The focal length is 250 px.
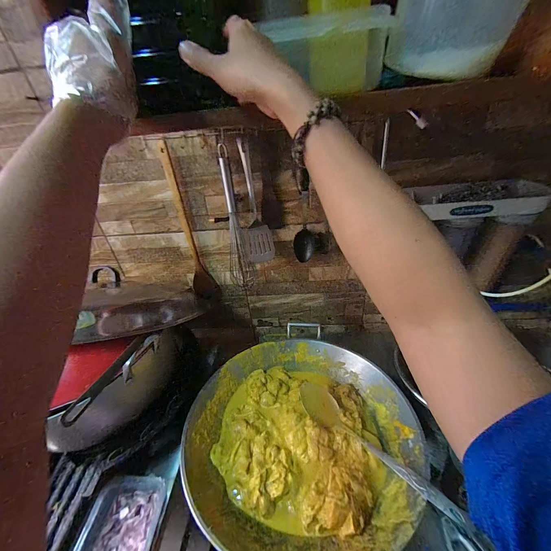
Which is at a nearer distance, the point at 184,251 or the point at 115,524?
the point at 115,524

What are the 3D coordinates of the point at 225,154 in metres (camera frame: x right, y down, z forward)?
(-0.116, -0.278, 0.586)

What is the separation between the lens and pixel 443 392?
0.586 ft

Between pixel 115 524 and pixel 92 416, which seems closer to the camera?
pixel 115 524

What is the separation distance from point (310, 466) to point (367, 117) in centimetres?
70.6

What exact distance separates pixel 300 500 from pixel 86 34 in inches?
25.51

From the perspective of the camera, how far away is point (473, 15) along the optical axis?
0.270 m

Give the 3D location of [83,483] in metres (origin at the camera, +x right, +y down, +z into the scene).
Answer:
(-0.398, 0.431, 0.526)

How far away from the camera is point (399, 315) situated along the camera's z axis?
20.0cm

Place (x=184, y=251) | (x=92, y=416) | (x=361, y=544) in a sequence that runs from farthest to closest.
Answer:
(x=184, y=251) → (x=92, y=416) → (x=361, y=544)

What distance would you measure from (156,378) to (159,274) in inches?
12.27

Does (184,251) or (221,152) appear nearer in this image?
(221,152)

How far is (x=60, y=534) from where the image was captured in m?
0.467

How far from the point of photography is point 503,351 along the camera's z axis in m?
0.170

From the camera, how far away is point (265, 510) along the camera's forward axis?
1.396 ft

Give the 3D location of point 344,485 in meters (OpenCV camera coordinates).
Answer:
(0.116, 0.357, 0.432)

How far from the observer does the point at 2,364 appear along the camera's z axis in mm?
128

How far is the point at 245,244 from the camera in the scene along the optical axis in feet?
2.360

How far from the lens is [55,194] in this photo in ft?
0.533

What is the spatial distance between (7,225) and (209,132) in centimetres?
54.3

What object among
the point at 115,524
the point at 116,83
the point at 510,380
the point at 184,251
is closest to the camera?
the point at 510,380

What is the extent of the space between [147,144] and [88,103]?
0.504 meters

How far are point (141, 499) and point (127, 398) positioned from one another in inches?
8.52
